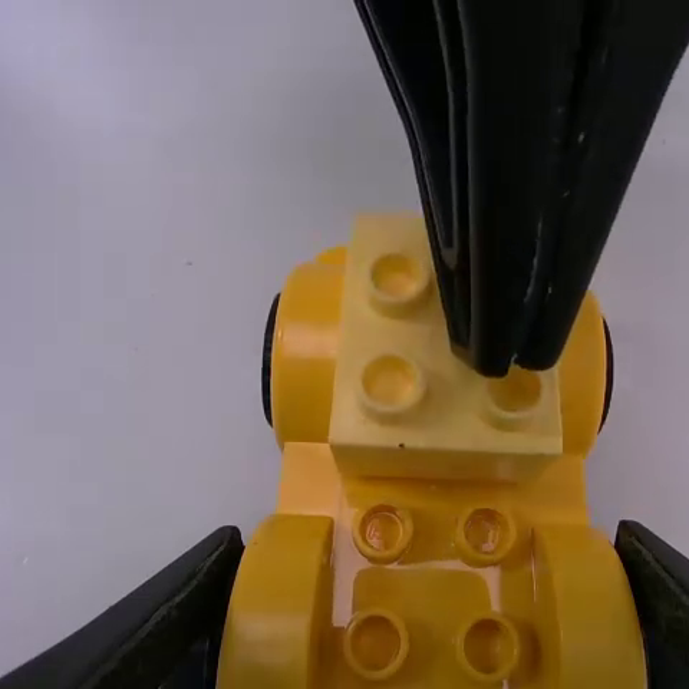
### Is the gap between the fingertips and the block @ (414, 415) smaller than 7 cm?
Yes.

